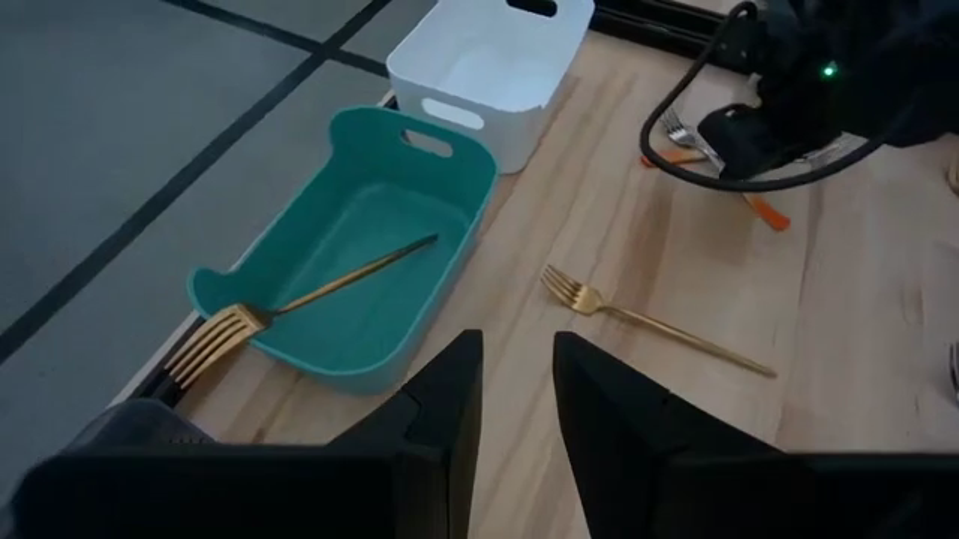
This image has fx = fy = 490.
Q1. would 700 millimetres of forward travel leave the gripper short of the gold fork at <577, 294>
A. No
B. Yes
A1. A

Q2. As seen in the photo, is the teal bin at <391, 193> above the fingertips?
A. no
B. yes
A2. B

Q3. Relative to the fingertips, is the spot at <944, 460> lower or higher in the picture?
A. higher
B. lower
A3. B

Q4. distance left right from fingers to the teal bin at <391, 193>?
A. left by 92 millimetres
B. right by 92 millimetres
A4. A

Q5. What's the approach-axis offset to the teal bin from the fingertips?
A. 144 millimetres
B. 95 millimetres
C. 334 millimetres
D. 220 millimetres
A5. C

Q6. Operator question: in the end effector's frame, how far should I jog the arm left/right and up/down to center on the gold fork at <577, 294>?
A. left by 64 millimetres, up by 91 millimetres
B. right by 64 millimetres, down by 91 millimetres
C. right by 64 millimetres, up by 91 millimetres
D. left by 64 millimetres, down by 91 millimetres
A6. B

